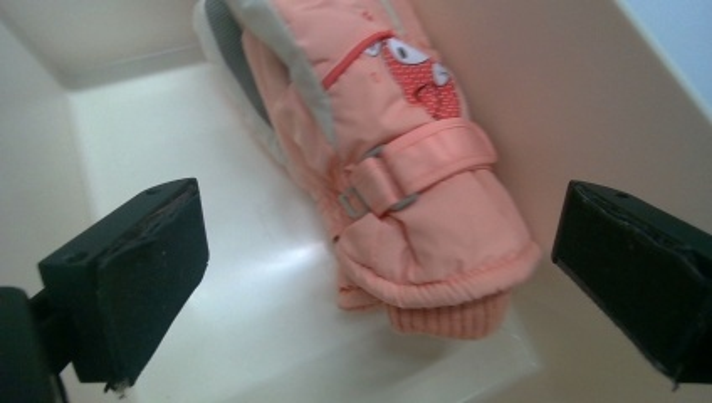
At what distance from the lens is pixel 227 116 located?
23.5cm

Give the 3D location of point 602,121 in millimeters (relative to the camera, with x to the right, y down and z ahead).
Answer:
(86, -28, 126)

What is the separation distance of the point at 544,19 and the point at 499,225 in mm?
79

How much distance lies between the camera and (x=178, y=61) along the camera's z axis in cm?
24.4

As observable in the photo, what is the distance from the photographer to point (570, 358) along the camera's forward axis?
188 mm

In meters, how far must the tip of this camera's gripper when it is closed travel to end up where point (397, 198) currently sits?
0.02

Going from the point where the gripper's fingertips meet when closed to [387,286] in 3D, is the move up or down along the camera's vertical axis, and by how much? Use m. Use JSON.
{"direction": "down", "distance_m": 0.030}

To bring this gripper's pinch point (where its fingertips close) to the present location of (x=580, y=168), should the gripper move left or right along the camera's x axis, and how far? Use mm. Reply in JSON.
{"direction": "right", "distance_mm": 76}

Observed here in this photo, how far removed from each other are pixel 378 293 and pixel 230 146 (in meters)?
0.14

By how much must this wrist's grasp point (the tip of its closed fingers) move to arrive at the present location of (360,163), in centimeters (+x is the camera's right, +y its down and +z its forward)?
(-0.8, -1.6, 2.7)

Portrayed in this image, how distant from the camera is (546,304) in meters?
0.19

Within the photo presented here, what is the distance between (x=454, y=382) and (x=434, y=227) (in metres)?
0.12

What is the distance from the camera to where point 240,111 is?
0.23m

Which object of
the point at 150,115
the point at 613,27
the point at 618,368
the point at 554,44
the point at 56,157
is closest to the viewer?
the point at 613,27

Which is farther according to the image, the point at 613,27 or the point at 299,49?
the point at 299,49

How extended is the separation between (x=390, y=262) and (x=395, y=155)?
40 mm

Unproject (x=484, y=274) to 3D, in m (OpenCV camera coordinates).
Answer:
(0.046, 0.026, 0.131)

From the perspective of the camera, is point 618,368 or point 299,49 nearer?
point 299,49

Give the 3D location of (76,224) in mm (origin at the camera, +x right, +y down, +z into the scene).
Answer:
(-145, 12, 188)

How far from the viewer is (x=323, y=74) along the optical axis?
13.8 centimetres

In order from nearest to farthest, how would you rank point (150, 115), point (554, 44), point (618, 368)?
point (554, 44), point (618, 368), point (150, 115)

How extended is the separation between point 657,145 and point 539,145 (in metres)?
0.04

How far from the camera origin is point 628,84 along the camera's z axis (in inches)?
4.50

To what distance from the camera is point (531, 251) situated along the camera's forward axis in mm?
146

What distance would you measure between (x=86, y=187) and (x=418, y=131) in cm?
19.1

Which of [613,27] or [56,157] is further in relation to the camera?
[56,157]

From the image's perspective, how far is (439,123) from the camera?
14.2 cm
